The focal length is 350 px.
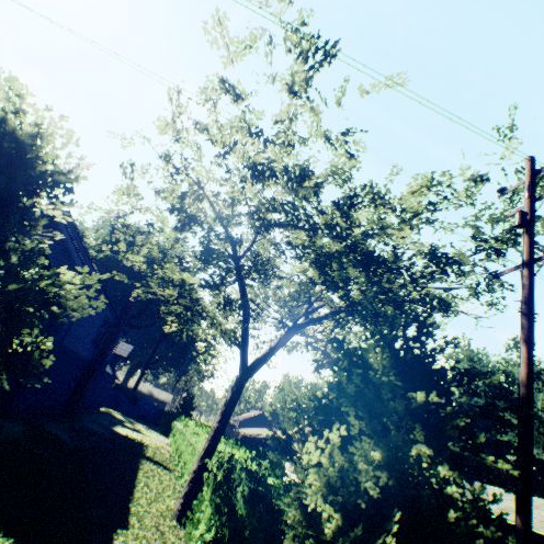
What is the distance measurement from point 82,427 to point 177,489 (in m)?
7.85

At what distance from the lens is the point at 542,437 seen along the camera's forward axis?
197 ft

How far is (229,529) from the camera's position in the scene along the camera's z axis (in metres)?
7.64

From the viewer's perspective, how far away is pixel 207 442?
40.7ft

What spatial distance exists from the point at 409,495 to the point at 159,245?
6179 cm

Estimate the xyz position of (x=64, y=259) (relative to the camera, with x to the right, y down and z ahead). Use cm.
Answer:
(-978, -61, 1581)

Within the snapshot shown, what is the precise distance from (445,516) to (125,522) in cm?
942

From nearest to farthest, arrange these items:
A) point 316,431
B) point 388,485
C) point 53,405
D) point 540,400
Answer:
point 388,485
point 316,431
point 53,405
point 540,400

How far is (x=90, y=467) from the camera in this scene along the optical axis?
13053mm

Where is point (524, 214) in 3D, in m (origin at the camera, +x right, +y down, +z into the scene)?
(5.69, -1.32, 8.34)

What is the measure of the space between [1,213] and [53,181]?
0.99 m

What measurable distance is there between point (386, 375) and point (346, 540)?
7.76ft

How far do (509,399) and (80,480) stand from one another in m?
78.8

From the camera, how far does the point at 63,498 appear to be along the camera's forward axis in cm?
979

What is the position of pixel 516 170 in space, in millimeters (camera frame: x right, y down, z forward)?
(6789, -2862, 10264)

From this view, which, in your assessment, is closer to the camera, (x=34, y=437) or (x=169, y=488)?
(x=34, y=437)

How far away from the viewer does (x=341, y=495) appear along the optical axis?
452 centimetres

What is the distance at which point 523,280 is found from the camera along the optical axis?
25.5ft

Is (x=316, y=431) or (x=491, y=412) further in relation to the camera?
(x=316, y=431)

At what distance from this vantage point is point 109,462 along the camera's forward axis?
14892 mm

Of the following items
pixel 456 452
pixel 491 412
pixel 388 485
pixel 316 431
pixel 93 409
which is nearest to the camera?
pixel 388 485

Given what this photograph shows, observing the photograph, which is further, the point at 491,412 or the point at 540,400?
the point at 540,400

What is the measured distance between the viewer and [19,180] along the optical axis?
4718mm
